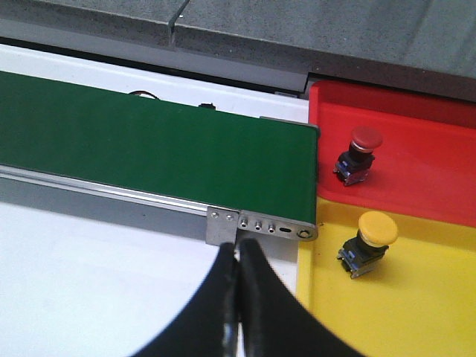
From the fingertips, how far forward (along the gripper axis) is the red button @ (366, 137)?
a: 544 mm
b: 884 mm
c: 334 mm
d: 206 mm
c
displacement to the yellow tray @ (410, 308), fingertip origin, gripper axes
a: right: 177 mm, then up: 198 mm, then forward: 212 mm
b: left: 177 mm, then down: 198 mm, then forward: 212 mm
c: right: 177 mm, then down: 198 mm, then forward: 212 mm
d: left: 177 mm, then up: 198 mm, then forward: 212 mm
c
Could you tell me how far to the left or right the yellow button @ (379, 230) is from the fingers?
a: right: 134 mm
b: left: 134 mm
a
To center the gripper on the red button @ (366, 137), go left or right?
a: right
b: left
a
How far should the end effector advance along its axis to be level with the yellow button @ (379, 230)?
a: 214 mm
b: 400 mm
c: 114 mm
a
